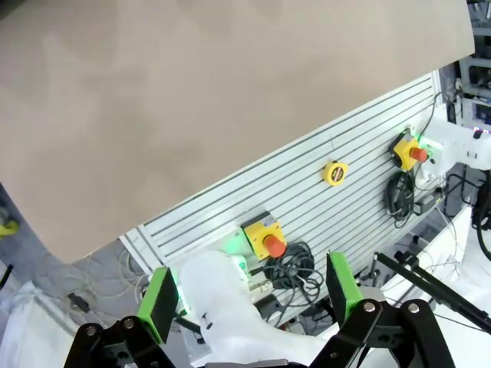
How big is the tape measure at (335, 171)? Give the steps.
True span: about 5.7 cm
Edges: (330, 183), (339, 162)
Span in the image = sqrt((339 - 330)^2 + (183 - 162)^2) = 23 px
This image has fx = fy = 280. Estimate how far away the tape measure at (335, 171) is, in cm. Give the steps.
Depth = focal length * true span / span in the image = 280 * 5.7 / 23 = 69.4 cm
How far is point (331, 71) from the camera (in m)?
0.435
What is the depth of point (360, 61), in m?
0.451
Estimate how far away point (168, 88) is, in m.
0.350
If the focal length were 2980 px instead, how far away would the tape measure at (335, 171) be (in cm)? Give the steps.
Depth = focal length * true span / span in the image = 2980 * 5.7 / 23 = 738.5 cm
